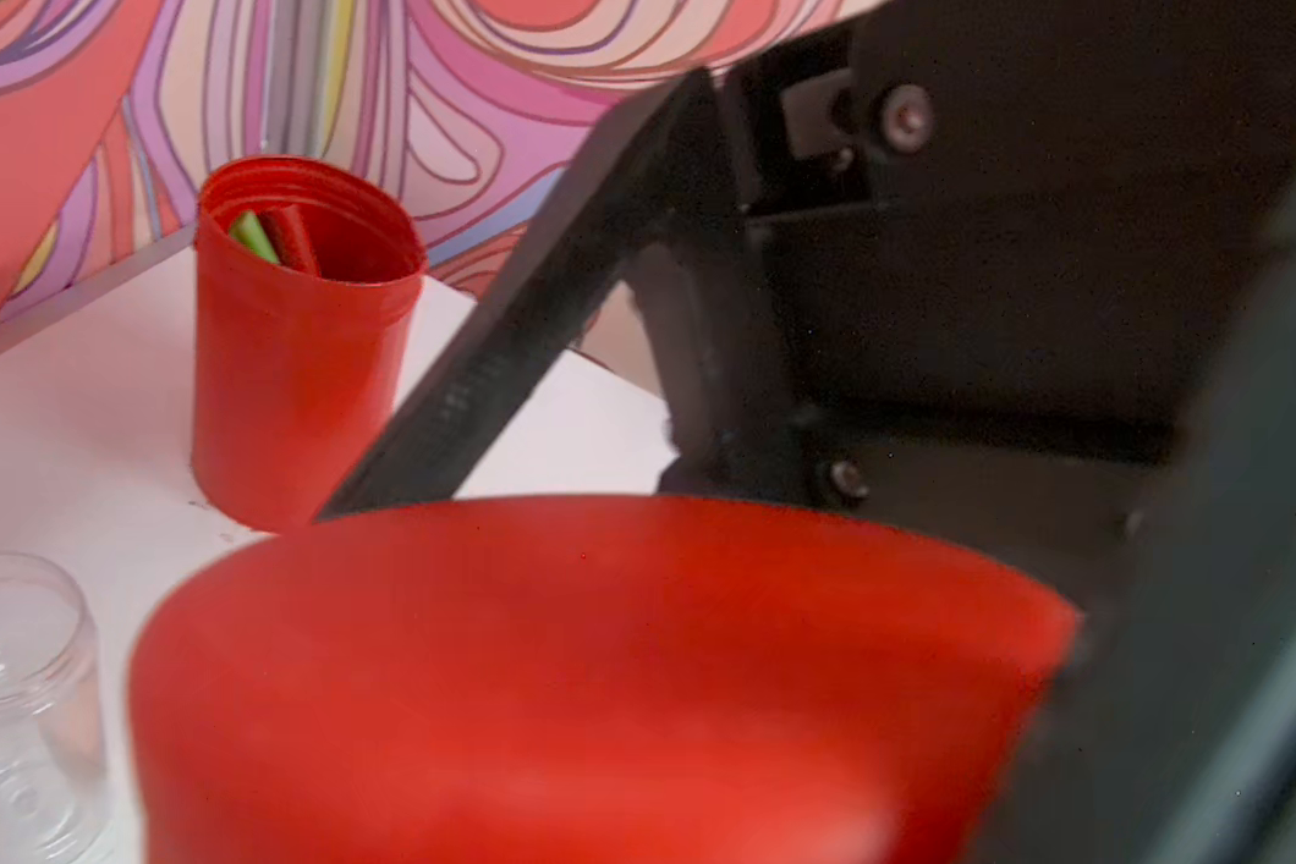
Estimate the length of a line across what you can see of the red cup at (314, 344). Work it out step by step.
Physical span ≈ 9.8 cm
Opposite edges: (196, 342), (404, 346)
Apparent span = √((404 - 196)² + (346 - 342)²) = 208 px
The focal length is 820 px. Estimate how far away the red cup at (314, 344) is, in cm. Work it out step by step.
Distance = focal length · physical span / apparent span = 820 · 9.8 / 208 = 38.6 cm
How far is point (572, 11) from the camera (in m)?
0.597
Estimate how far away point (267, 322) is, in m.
0.370
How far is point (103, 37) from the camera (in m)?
0.504
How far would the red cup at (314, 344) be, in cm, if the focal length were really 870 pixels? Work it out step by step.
Distance = focal length · physical span / apparent span = 870 · 9.8 / 208 = 41.0 cm
